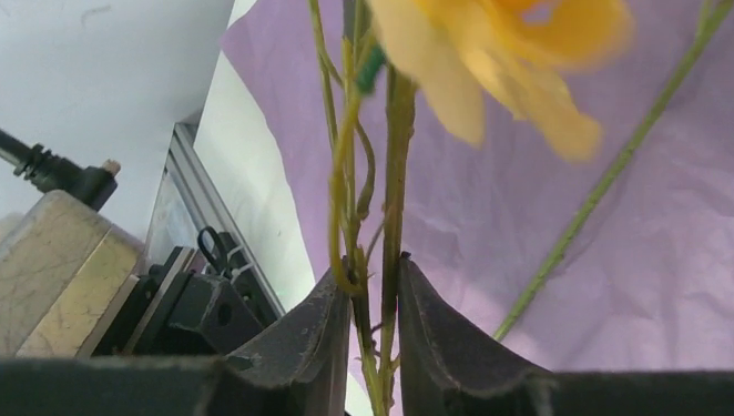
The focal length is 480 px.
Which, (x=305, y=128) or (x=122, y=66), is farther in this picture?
(x=122, y=66)

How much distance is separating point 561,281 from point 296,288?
9.77 inches

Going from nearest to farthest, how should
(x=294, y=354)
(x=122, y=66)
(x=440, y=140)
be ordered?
(x=294, y=354) → (x=440, y=140) → (x=122, y=66)

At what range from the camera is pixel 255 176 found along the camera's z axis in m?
0.48

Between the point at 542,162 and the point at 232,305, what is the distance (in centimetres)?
16.9

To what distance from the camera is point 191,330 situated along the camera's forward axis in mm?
145

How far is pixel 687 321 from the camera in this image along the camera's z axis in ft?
0.64

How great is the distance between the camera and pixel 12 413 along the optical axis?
1.22 inches

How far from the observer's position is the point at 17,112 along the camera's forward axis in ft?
1.79

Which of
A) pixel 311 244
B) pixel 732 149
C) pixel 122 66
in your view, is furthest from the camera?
pixel 122 66

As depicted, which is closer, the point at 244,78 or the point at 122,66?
the point at 244,78

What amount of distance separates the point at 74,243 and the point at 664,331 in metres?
0.22

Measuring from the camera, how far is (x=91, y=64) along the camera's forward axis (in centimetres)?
55.3

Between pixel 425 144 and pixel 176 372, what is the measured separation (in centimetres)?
27.5

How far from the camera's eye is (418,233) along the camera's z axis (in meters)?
0.30

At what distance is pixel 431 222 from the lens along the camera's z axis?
0.966 ft

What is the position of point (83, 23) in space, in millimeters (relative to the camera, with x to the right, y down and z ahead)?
(-306, -199, 523)

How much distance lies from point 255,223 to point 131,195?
30.2 centimetres

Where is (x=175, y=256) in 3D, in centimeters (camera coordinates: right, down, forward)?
(-6.7, 1.7, 17.0)

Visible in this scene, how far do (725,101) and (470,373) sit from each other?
0.18m

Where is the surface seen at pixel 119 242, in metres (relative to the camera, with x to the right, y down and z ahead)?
(-0.057, 0.008, 0.110)

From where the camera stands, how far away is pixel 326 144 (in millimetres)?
362

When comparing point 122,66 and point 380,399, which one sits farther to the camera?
point 122,66
